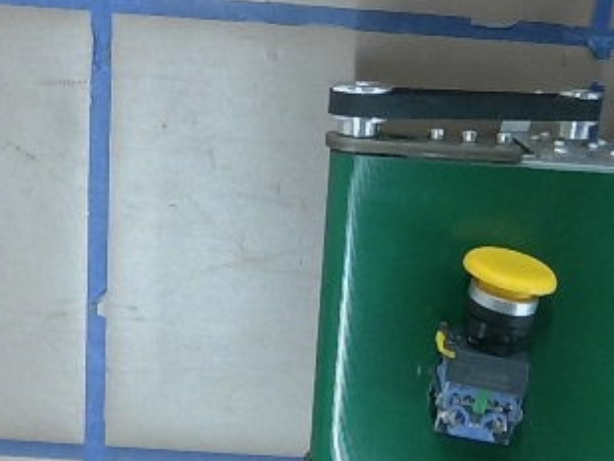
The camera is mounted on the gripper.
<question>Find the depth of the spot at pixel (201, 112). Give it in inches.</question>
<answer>17.7in.</answer>
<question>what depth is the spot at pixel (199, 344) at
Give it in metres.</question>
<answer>Roughly 0.484m from the viewpoint.</answer>
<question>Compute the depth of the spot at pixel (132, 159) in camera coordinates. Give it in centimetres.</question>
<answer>About 45.7cm.</answer>
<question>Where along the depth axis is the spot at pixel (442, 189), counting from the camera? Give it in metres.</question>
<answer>The spot at pixel (442, 189) sits about 0.385m away.</answer>
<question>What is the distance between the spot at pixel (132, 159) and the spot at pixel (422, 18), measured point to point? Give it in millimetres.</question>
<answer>Roughly 158mm in a straight line.</answer>
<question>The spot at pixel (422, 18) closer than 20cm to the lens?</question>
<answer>no</answer>
